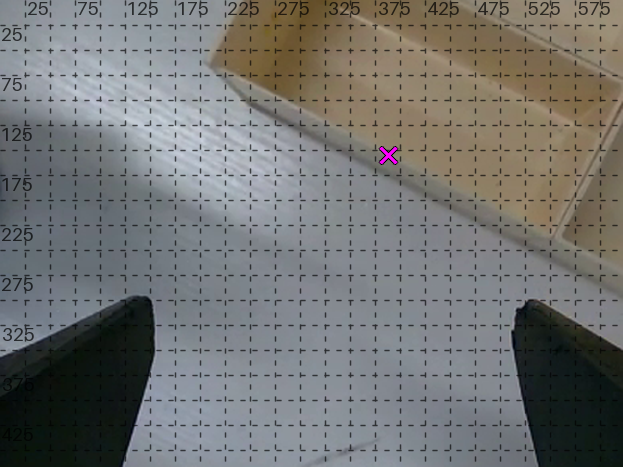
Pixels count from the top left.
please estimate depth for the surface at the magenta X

Roughly 26.6 cm.

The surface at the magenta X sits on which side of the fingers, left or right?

Right.

